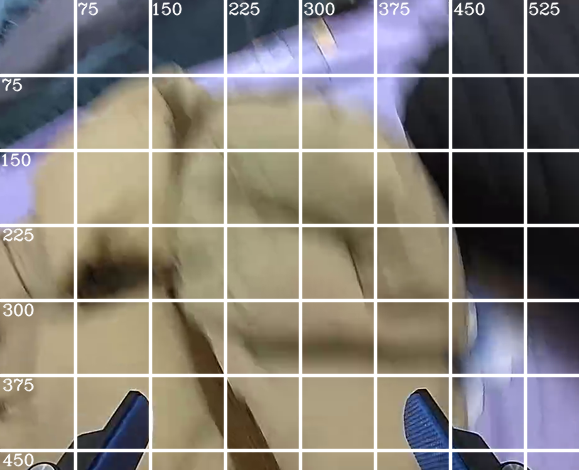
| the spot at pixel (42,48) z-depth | 82 cm |
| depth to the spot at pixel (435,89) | 17 cm |
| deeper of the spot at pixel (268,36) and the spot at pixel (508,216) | the spot at pixel (268,36) |
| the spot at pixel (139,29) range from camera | 76 cm |
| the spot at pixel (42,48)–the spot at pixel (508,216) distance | 116 cm |
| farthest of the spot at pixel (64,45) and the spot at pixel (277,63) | the spot at pixel (64,45) |
